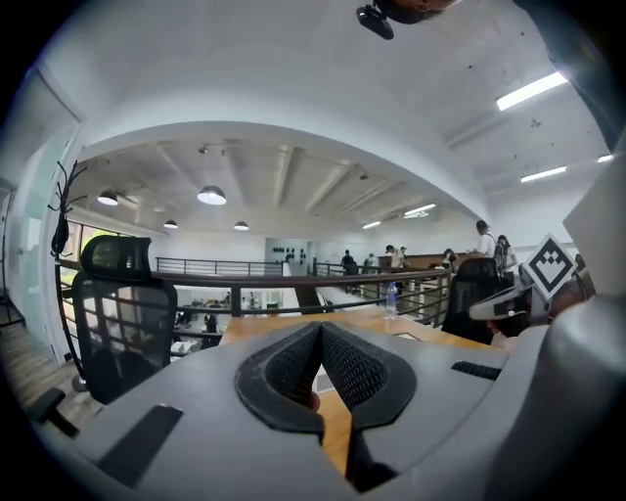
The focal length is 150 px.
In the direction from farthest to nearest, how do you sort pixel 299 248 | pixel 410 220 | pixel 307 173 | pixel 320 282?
pixel 299 248
pixel 410 220
pixel 307 173
pixel 320 282

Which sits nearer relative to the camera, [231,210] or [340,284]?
[340,284]

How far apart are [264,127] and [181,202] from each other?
18.793ft

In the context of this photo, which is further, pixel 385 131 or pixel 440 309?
pixel 440 309

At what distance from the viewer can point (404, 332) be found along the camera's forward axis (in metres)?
0.615

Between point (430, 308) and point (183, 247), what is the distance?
7.825 metres

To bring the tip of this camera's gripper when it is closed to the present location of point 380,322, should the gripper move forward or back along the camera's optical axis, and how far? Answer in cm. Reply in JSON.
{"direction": "forward", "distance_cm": 66.0}

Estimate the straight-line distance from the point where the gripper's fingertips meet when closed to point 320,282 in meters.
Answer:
0.953

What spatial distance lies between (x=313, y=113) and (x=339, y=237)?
5300mm

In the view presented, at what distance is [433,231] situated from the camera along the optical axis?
4352 millimetres

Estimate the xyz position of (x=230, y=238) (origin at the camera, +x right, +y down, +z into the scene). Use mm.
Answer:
(-3500, -405, 5513)

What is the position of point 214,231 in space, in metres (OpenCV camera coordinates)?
(-4.132, -0.684, 5.299)

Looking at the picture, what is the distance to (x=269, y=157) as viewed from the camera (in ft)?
11.227

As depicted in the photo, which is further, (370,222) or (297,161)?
(370,222)

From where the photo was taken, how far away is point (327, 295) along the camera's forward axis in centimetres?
508.8

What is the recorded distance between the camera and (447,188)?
177.8 centimetres

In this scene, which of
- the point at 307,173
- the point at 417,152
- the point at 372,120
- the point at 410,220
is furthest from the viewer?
the point at 410,220

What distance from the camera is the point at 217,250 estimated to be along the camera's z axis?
530.9cm

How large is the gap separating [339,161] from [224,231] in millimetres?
5039

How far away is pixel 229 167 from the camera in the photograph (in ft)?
10.867

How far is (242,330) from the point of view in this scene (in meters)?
0.601

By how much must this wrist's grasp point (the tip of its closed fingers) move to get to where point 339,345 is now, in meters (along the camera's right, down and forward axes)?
(0.007, 0.008, -0.028)

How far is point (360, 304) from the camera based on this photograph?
3.841 feet

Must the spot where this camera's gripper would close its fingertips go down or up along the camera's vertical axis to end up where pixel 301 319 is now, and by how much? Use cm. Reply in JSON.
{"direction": "down", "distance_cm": 36.3}

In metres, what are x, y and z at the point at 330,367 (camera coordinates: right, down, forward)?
(0.010, 0.084, 0.087)

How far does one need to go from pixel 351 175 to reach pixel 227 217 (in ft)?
15.827

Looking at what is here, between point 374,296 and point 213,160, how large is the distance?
5415mm
